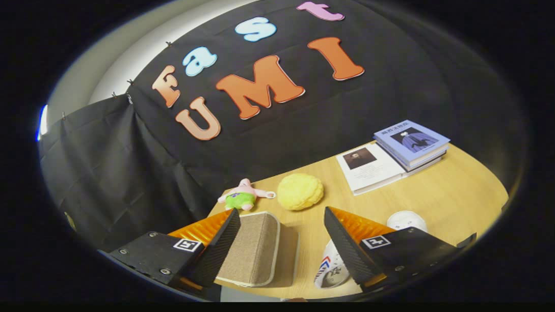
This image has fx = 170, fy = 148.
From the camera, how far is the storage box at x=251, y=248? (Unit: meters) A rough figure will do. Around 0.29 meters.
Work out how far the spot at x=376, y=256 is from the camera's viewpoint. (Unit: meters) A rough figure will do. Around 0.06 meters.
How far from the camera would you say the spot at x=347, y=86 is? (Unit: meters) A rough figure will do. Around 0.66 meters.
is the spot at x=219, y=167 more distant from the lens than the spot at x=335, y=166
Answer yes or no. Yes.
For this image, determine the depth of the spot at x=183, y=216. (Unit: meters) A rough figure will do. Around 1.07 meters.
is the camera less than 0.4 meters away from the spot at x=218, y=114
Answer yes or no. No.
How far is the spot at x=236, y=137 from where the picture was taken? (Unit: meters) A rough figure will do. Around 0.91 meters.
